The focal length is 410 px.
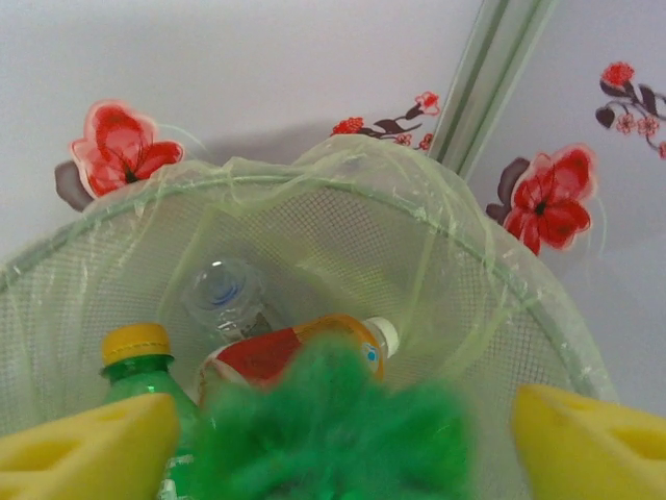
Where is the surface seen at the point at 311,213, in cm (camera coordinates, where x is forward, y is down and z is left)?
(23.4, -2.2, 1.4)

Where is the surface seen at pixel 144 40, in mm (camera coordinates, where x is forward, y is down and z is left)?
(230, -121, 110)

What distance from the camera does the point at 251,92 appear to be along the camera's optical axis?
0.919 feet

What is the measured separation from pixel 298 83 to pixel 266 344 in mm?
187

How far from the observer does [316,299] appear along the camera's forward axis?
0.959 ft

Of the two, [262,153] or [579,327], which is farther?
[262,153]

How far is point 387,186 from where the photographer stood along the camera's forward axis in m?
0.215

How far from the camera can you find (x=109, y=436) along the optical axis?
0.231 feet

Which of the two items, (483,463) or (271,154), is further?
(271,154)

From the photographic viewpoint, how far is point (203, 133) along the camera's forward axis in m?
0.291

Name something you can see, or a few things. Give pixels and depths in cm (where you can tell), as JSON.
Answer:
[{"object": "blurred green bottle", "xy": [333, 428]}, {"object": "amber bottle", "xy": [276, 353], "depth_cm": 20.4}, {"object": "bin", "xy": [500, 271], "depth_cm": 19.7}]

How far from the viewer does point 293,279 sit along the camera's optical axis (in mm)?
277

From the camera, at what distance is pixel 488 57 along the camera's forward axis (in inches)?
12.38

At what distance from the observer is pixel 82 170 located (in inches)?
10.87

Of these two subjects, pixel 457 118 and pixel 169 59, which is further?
pixel 457 118

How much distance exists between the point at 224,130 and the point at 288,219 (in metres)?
0.107

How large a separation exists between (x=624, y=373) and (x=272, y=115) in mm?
322

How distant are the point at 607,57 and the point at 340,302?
0.233 m
